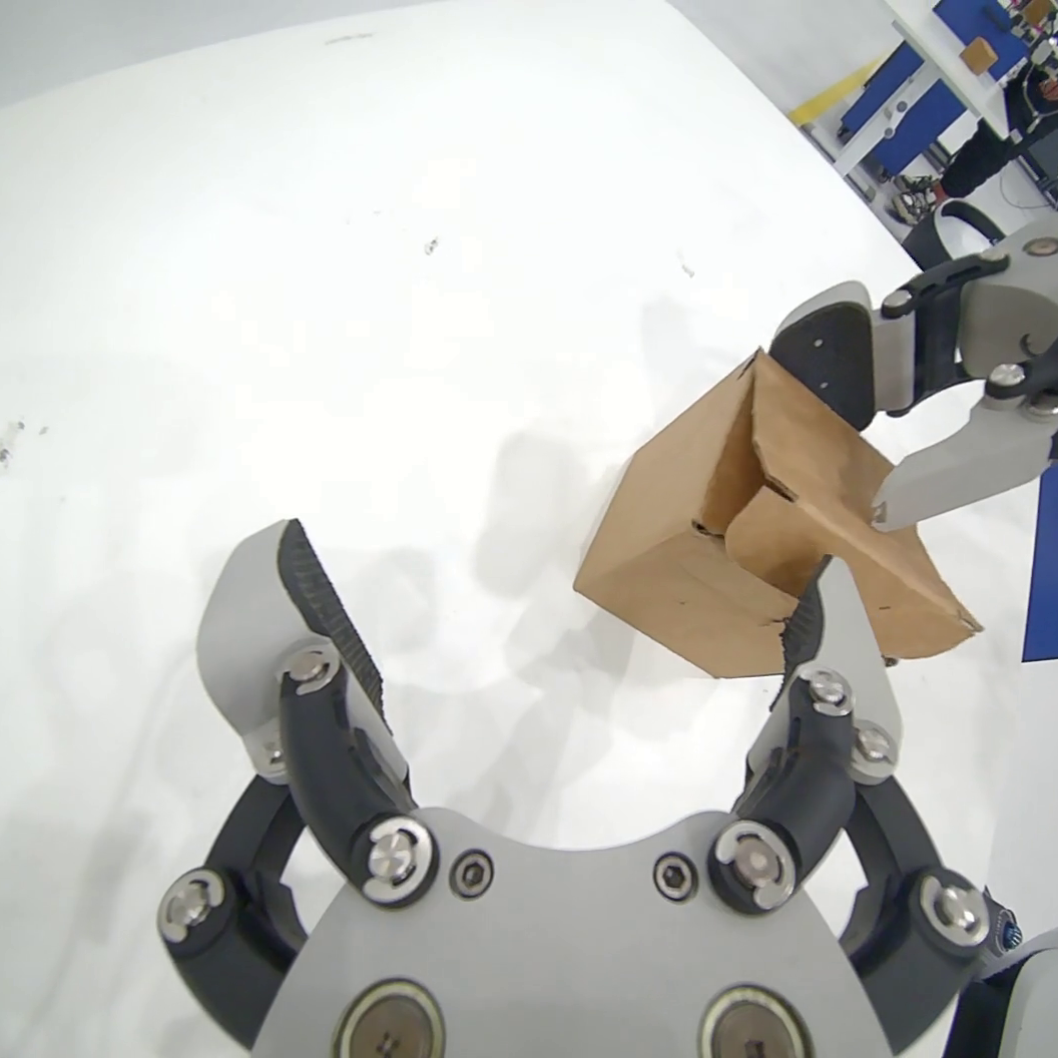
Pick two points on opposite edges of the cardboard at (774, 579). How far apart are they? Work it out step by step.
True size: about 10.6 cm
Opposite edges: (698, 666), (882, 456)
Size in pixels = sqrt((882 - 698)^2 + (666 - 456)^2) = 279 px
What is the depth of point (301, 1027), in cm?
4.6
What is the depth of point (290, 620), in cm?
7.8
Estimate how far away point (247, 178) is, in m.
0.190
